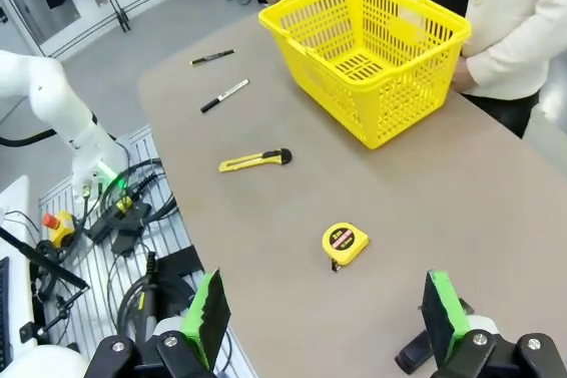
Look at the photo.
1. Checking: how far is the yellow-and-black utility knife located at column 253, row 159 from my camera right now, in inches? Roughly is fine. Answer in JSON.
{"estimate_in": 27}
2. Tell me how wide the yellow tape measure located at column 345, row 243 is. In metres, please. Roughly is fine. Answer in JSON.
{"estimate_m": 0.06}
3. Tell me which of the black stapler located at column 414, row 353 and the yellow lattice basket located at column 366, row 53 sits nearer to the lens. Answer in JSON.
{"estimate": "black stapler"}
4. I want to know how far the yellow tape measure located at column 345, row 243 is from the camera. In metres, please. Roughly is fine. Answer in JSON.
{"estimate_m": 0.53}
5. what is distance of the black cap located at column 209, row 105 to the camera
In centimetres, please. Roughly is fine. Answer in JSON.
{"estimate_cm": 83}
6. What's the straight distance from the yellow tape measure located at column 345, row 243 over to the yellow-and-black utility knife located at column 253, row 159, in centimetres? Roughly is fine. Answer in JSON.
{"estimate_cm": 26}
